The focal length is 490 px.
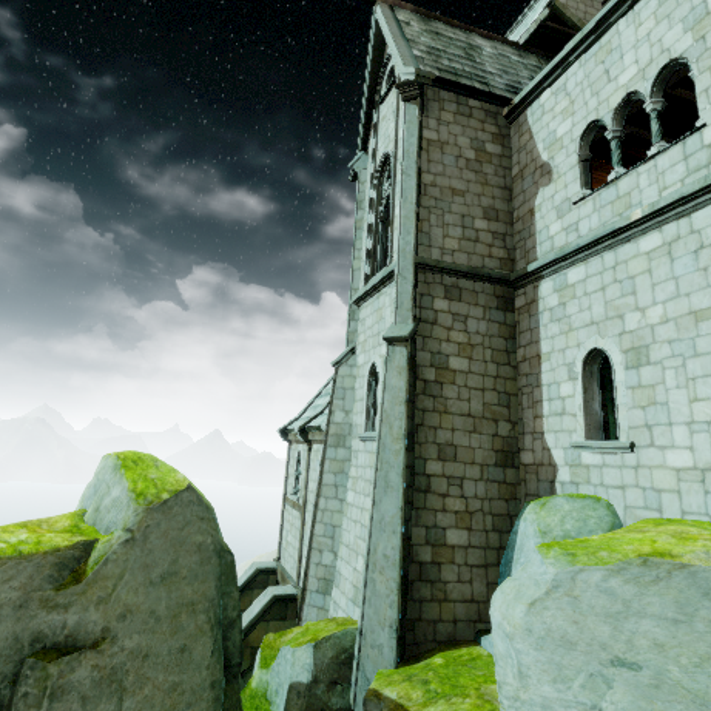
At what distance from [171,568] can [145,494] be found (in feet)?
3.55

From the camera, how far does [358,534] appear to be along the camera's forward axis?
13118 mm

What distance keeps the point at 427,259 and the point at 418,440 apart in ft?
14.4

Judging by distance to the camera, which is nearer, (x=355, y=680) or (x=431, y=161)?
(x=355, y=680)

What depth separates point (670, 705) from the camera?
18.1 feet

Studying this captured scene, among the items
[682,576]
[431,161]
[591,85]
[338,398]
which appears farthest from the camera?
[338,398]

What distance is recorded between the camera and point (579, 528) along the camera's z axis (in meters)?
9.60

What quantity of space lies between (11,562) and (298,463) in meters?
16.2

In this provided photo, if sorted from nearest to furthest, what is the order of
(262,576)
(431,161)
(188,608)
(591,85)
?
1. (188,608)
2. (591,85)
3. (431,161)
4. (262,576)

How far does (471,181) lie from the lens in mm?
13304

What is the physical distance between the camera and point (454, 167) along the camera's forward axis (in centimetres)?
1321

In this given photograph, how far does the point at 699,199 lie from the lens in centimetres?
834

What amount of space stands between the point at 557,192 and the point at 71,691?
12.8 m

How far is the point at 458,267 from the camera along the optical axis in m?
12.5

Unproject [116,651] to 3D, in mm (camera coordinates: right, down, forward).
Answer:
(-2933, 3581, 6325)

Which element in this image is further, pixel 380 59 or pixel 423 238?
pixel 380 59

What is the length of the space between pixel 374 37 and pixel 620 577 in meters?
16.9

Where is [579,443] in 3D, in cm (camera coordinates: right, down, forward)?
(456, 173, 1041)

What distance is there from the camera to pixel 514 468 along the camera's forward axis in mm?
12275

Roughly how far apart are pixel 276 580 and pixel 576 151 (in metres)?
20.1

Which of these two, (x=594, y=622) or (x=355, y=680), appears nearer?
(x=594, y=622)

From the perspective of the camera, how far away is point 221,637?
7596 millimetres

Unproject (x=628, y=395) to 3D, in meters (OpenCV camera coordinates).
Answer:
(5.12, 0.70, 9.51)
